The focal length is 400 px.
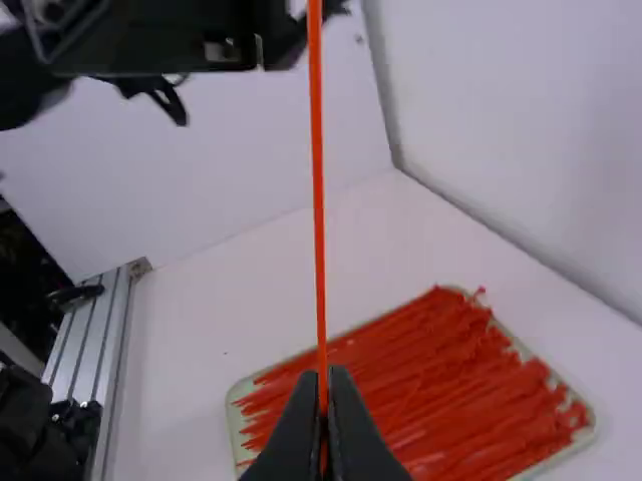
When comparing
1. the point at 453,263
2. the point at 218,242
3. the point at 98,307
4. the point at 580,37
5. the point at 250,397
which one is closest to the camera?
the point at 580,37

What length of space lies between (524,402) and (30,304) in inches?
75.66

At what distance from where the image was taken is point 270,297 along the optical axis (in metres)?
0.69

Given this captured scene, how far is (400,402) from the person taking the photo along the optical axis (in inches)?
18.07

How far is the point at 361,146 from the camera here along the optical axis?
91.6 centimetres

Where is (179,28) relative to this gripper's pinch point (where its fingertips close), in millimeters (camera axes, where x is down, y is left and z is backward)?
(-140, 70, -95)

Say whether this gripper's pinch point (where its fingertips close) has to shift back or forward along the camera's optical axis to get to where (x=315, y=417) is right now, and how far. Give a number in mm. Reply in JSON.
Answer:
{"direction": "back", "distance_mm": 25}

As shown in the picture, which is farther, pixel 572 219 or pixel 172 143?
pixel 172 143

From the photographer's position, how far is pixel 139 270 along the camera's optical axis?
2.825 feet

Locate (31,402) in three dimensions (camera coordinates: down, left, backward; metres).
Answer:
(0.163, 0.302, -0.405)

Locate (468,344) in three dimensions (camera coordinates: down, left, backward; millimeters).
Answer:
(126, -187, -500)

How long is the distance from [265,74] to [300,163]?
0.20 meters

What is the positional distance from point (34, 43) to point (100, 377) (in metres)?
0.57

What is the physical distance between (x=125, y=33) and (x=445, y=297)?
1.667 feet

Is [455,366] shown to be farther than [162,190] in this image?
No

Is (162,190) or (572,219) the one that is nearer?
(572,219)

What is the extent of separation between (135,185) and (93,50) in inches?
27.59

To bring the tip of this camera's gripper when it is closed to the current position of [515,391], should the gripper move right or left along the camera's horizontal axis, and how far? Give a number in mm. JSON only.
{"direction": "right", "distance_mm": 212}

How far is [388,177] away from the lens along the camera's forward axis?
36.76 inches

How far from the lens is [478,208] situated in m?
0.74

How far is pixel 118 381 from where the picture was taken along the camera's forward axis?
1.986 ft

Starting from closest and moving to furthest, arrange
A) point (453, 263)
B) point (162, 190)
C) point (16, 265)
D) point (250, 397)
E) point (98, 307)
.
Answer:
point (250, 397), point (453, 263), point (98, 307), point (162, 190), point (16, 265)

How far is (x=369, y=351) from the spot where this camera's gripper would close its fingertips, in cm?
45.4

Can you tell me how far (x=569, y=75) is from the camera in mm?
458

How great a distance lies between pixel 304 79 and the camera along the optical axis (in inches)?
31.51

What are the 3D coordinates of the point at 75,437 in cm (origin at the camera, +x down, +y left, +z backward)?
(24.1, 30.9, -48.7)

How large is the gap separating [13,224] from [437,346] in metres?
1.75
